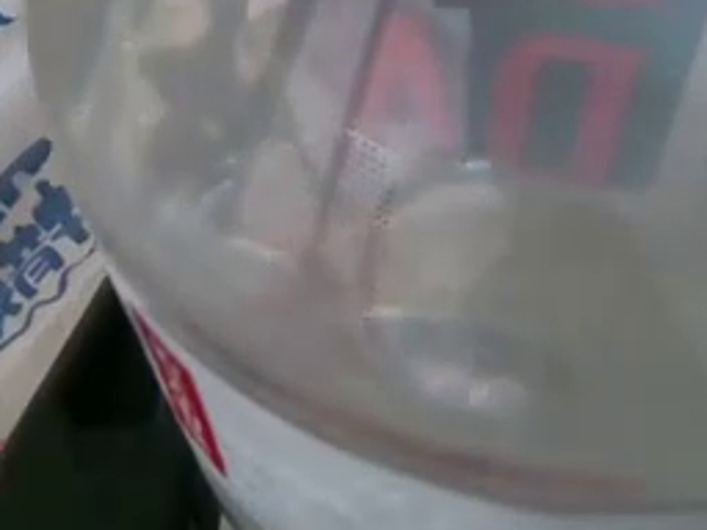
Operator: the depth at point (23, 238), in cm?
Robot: ~18 centimeters
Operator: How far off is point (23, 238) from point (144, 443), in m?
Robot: ~0.11 meters
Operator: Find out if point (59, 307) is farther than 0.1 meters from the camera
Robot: Yes
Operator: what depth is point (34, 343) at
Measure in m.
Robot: ~0.20 meters
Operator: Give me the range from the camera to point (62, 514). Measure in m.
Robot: ~0.07 meters
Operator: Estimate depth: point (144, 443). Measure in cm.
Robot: ~8 centimeters
